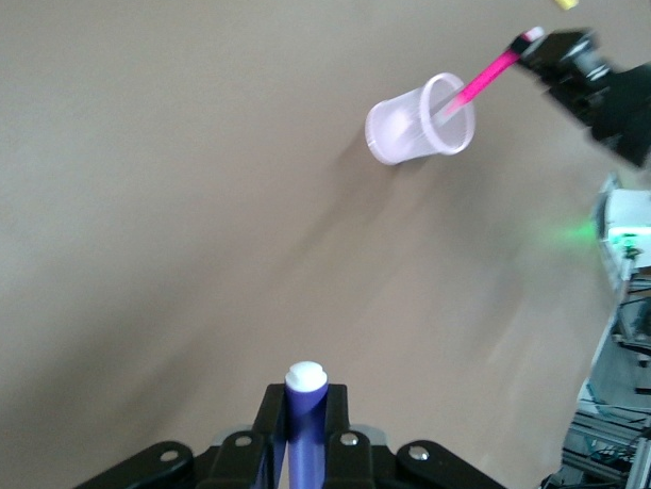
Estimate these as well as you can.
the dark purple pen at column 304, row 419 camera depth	144 millimetres
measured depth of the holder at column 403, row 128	491 millimetres
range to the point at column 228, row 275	413 millimetres
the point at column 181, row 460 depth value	107 millimetres
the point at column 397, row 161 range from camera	545 millimetres
